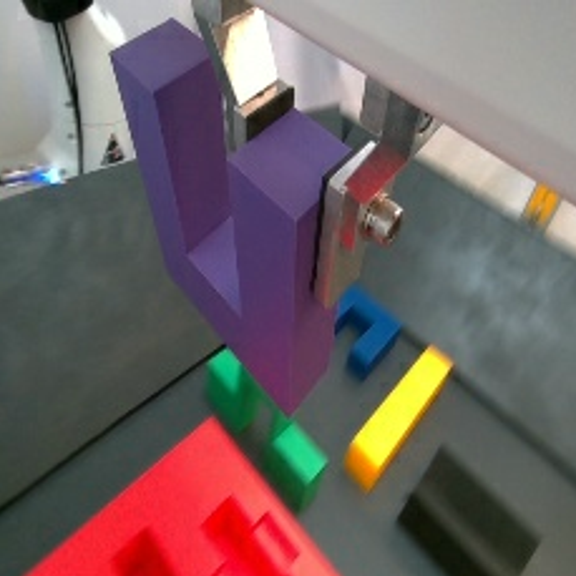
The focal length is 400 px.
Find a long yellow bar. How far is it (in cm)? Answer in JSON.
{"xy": [391, 426], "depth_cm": 46.7}
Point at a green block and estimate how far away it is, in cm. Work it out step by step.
Location: (295, 466)
Edge pixels: (274, 485), (316, 448)
Apparent size = sqrt((316 - 274)**2 + (485 - 448)**2) = 56 px
Real size ~ 6.0 cm
Distance = focal length * real size / apparent size = 400 * 6.0 / 56 = 42.9 cm
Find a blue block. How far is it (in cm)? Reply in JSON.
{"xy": [378, 330], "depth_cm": 57.9}
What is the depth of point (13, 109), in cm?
81.1
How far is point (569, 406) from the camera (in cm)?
52.7
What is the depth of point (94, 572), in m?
0.305
